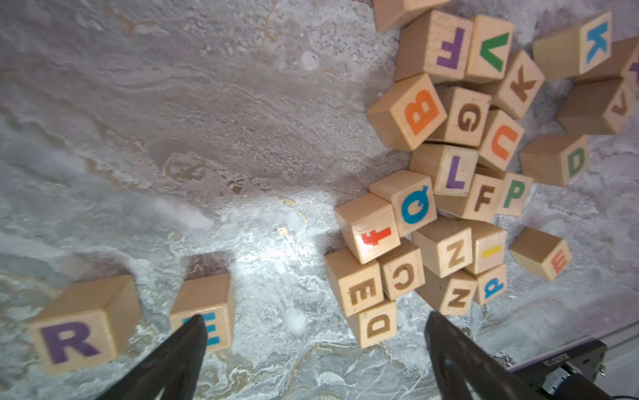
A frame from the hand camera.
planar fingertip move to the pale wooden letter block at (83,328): 112 millimetres to the left, then 13 millimetres down
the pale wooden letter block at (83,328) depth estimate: 107 millimetres
